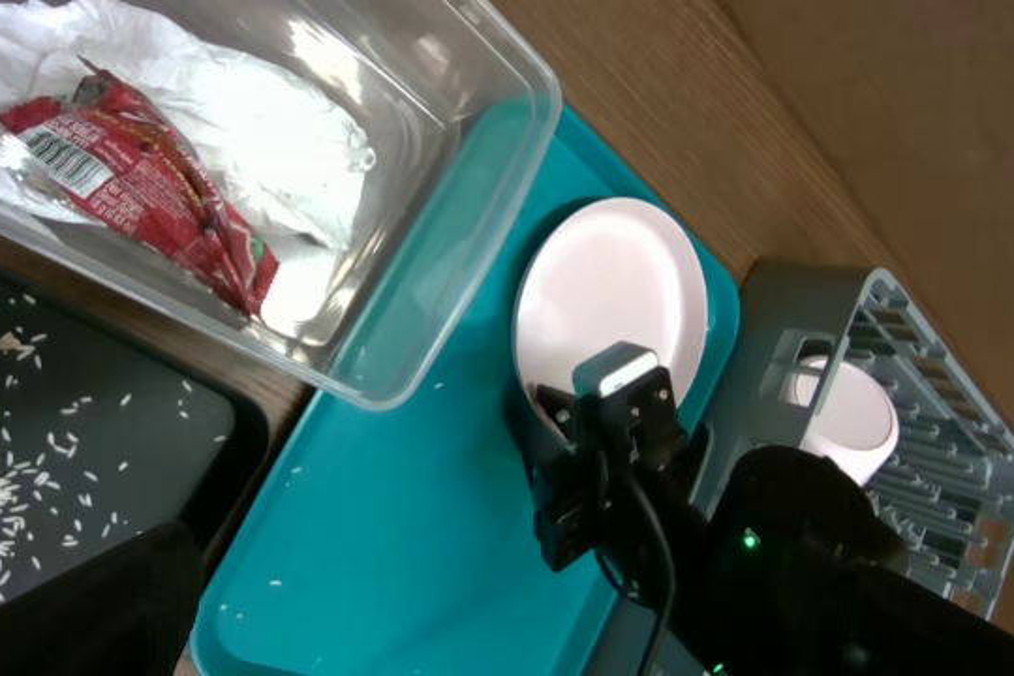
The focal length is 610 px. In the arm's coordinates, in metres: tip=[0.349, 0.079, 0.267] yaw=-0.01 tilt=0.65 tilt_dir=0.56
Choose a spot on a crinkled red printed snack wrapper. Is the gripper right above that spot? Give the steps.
Crinkled red printed snack wrapper: pixel (106, 151)
Spot straight below the gripper: (218, 347)
Gap right in the image ≈ -0.047 m
Gap up in the image ≈ 0.090 m
Image right, in the arm's axes = (cos(yaw), sin(yaw)) = (cos(-0.01), sin(-0.01)) = (1.000, -0.010)
Image up, in the arm's axes = (-sin(yaw), cos(yaw)) = (0.010, 1.000)
Move = gap right × image right + gap up × image up = -0.047 × (1.000, -0.010) + 0.090 × (0.010, 1.000) = (-0.046, 0.090) m
Goal = tip + move = (0.349, 0.079) + (-0.046, 0.090) = (0.303, 0.169) m
Length of the move = √((-0.046)² + 0.090²) = 0.101 m
Lined up (within 0.02 m)? 0.101 ≥ 0.02, so no
